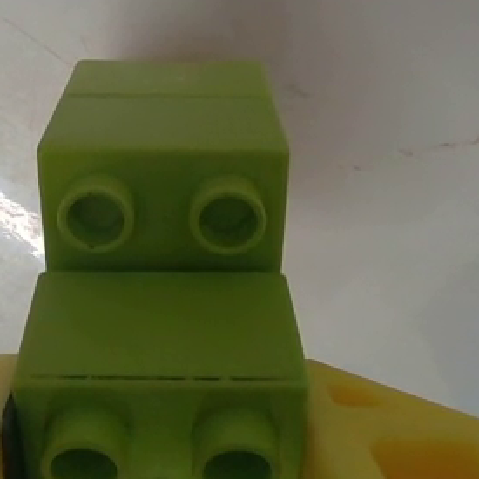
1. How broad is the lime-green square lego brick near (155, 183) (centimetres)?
3.1 centimeters.
